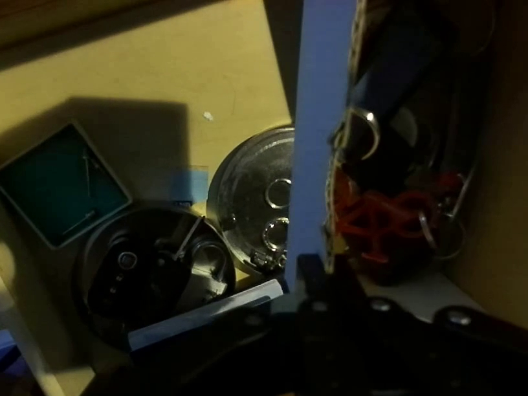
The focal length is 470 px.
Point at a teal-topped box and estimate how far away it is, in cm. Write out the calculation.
Position in the image: (59, 183)
Opposite edges: (33, 146), (88, 229)
Span in the image = √((88 - 33)² + (229 - 146)²) = 100 px
Physical span ≈ 7.0 cm
Depth = focal length · physical span / span in the image = 470 · 7.0 / 100 = 32.9 cm
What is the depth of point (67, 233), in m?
0.36
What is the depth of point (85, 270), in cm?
37.2
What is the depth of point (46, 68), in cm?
32.7
